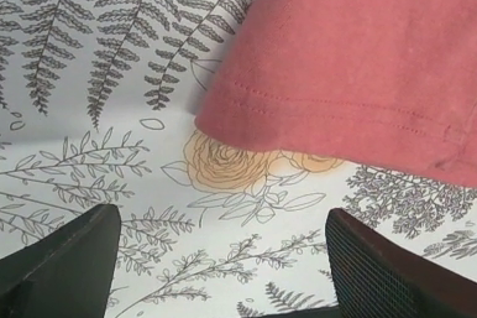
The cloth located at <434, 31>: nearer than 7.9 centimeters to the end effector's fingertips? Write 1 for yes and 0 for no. 0
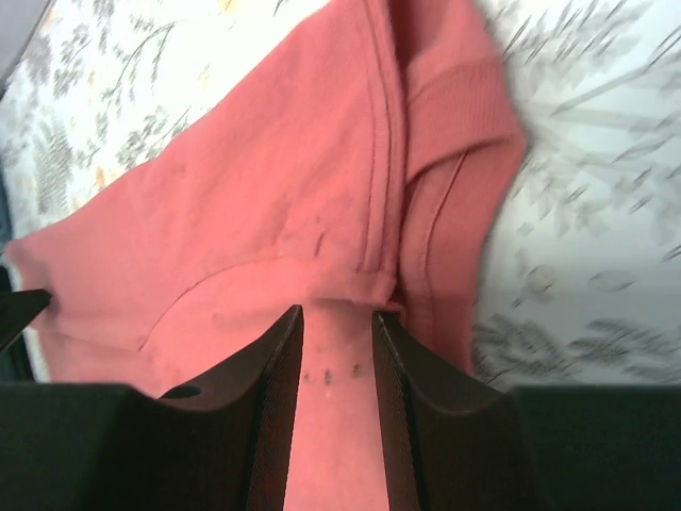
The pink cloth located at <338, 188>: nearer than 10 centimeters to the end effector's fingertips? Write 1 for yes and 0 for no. 1
